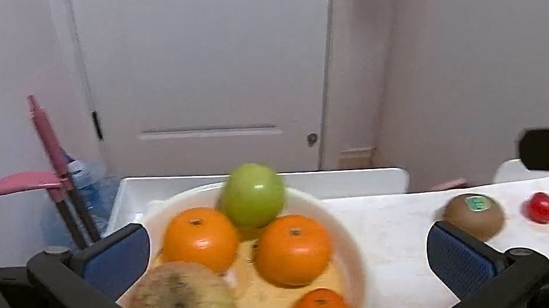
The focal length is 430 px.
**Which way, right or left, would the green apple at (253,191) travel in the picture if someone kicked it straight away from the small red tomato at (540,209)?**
left

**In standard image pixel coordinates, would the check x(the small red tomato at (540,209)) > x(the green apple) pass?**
yes

